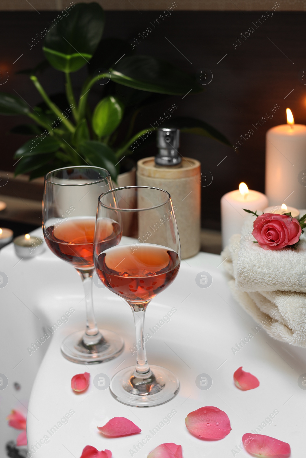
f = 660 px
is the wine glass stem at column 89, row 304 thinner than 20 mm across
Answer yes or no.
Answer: Yes.
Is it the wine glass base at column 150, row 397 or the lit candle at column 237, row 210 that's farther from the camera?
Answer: The lit candle is deeper.
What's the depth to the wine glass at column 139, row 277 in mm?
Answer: Estimated at 613 mm.
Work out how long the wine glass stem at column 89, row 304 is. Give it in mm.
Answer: 83 mm end to end.
